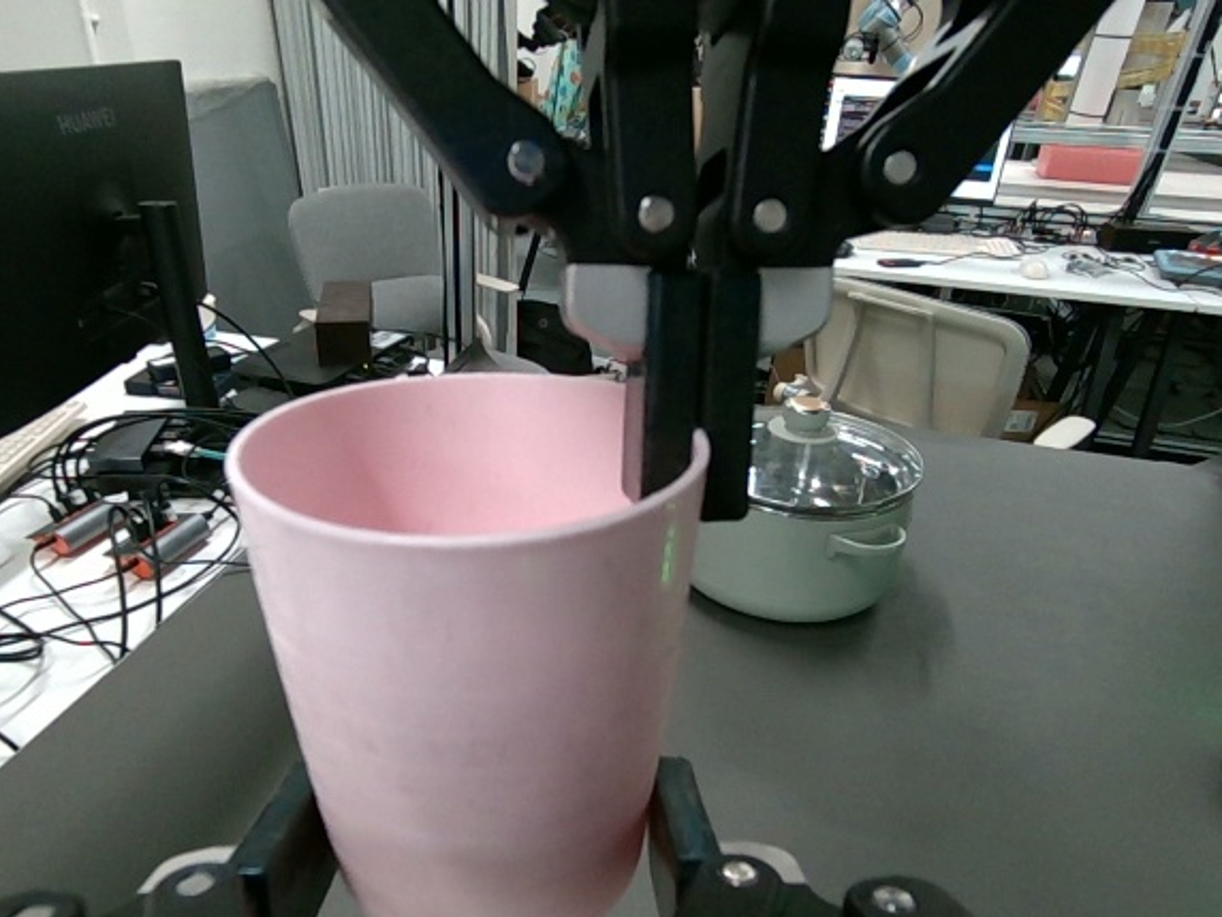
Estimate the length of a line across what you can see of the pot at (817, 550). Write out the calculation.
True size ≈ 23.0 cm
Opposite edges: (768, 619), (858, 418)
Apparent size = sqrt((858 - 768)^2 + (619 - 418)^2) = 220 px
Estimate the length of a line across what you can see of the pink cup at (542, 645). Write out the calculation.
True size ≈ 5.4 cm
Opposite edges: (290, 707), (682, 611)
Apparent size = sqrt((682 - 290)^2 + (707 - 611)^2) = 404 px
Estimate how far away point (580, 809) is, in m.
0.112
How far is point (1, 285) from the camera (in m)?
0.791
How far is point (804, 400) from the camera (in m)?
0.810
